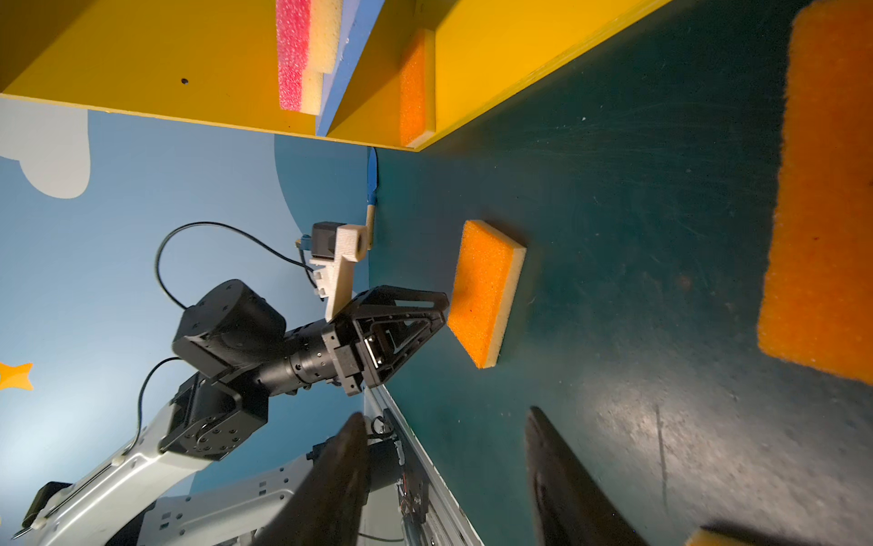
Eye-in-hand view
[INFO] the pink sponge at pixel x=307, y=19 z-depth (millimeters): 201
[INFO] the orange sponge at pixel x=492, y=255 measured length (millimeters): 120
